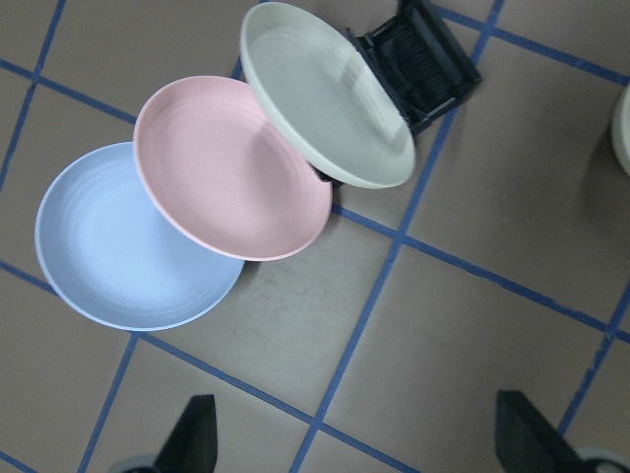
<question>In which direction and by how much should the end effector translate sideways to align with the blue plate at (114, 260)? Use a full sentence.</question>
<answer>Compared with the fingertips, the blue plate sits off to the side by 9.1 inches to the left.</answer>
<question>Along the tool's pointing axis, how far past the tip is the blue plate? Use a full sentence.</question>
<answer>In the pointing direction, the distance still to close between the jaws and the blue plate is 12.8 inches.</answer>
